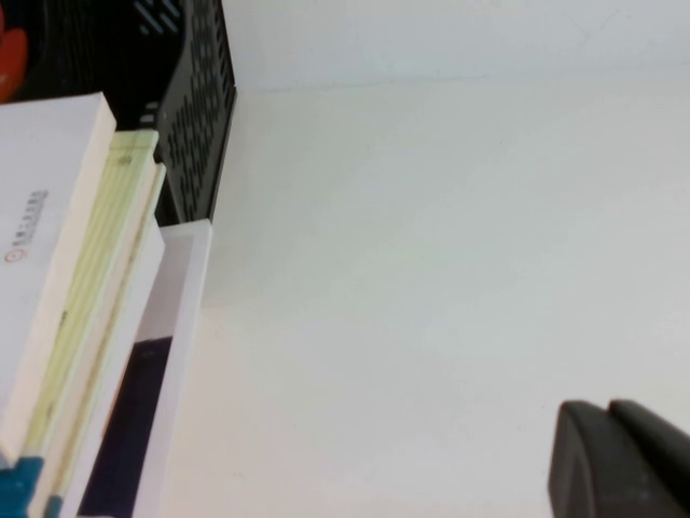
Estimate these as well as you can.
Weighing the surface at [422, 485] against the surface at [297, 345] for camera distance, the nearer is the surface at [422, 485].
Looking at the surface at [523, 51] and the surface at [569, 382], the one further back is the surface at [523, 51].
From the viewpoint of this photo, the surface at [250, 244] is forty-one centimetres away.
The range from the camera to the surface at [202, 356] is thirty-four centimetres.
